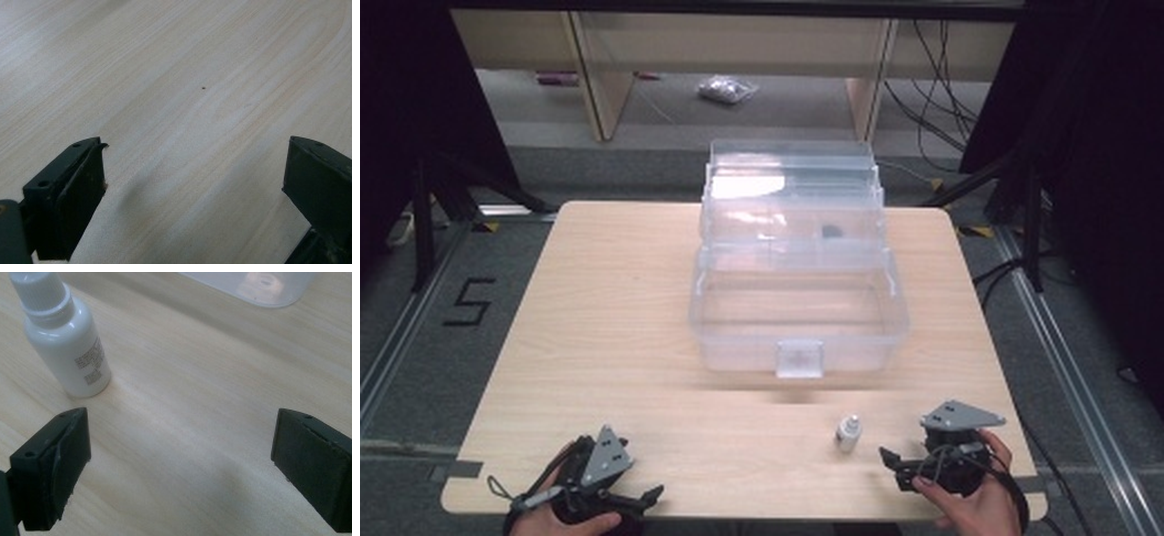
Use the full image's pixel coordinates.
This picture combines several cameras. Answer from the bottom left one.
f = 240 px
<question>Which has the larger depth value, the bottle at pixel (69, 342) or the point at (244, 455)?</question>
<answer>Farther: the point at (244, 455)</answer>
<question>I want the depth gap: how far behind the point at (138, 459) is the point at (179, 344) in cm?</question>
<answer>Estimated 3.4 cm.</answer>
<question>For this photo, is the point at (157, 311) or the point at (274, 473) closer to the camera?</question>
<answer>That would be the point at (274, 473).</answer>
<question>How far is the point at (242, 425) from me, looking through this camera in cm?</question>
<answer>Roughly 14.1 cm from the viewpoint.</answer>
<question>How far away from the viewer does the point at (166, 324) sit in cm?</question>
<answer>17.0 cm or so.</answer>
